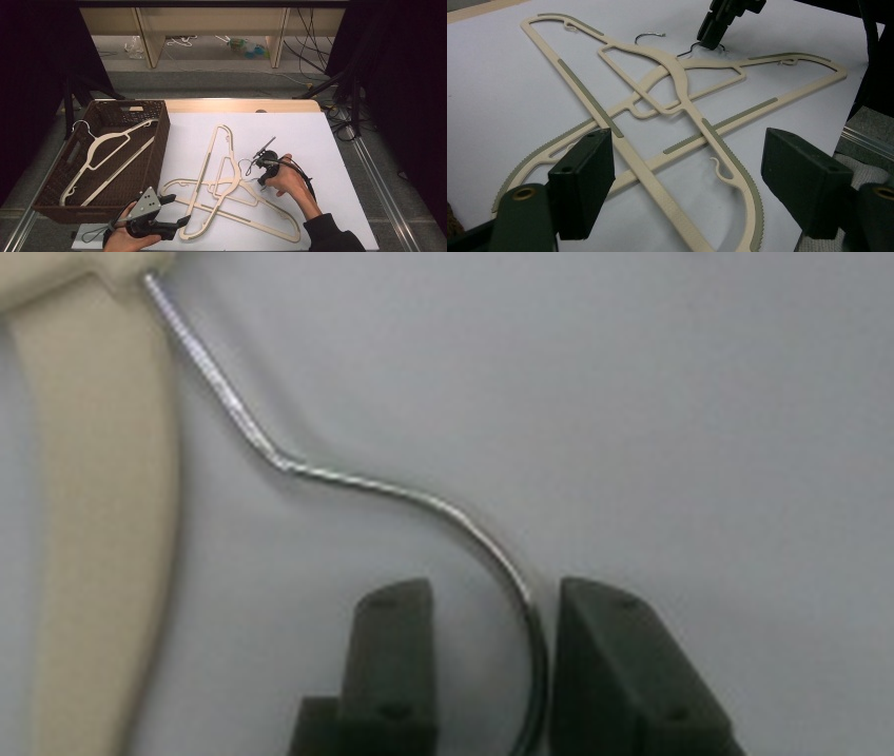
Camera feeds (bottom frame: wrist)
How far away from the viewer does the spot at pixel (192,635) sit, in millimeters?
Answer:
About 109 millimeters.
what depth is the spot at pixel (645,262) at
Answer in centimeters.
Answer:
About 11.4 centimeters from the camera.
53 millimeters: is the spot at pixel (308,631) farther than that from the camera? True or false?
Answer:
True
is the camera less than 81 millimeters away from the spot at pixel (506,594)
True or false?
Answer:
False
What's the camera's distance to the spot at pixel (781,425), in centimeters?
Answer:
11.2 centimeters or so.
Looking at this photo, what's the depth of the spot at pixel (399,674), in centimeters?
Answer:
It's roughly 7.6 centimeters from the lens.
